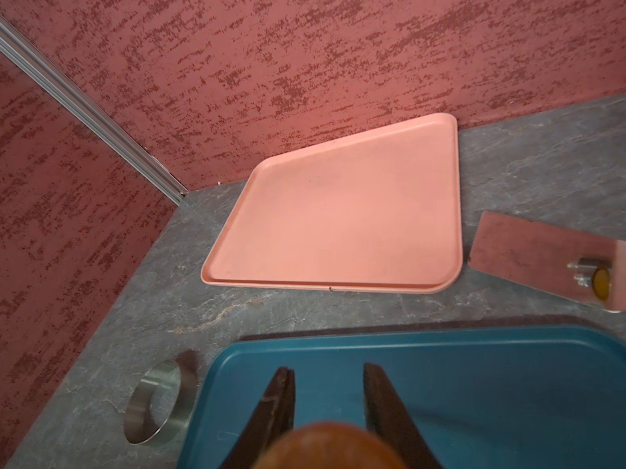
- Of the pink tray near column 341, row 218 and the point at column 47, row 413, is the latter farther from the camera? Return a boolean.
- true
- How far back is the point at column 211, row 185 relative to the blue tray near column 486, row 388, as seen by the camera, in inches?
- around 19.7 in
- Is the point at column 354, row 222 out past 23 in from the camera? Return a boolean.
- false
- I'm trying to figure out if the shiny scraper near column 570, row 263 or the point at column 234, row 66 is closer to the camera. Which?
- the shiny scraper near column 570, row 263
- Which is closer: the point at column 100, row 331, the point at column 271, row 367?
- the point at column 271, row 367
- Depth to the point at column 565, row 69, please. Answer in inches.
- around 11.8 in
